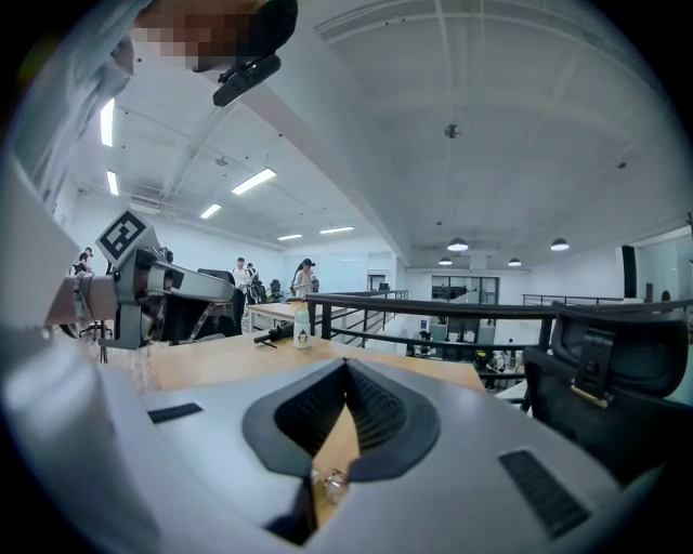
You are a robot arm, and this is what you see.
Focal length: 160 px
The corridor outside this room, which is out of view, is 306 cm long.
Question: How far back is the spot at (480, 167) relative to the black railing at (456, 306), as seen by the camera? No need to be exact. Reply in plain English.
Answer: About 5 feet.

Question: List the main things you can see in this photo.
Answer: Gripper, table, bottle, railings, chairs, people, ceiling lights

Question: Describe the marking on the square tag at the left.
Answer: It has a blocky black-and-white pattern like a fiducial marker.

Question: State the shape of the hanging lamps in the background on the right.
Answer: Rounded domes

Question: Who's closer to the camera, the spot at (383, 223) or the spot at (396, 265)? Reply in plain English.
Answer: The spot at (383, 223) sits closer.

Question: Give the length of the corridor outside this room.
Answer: 306 cm

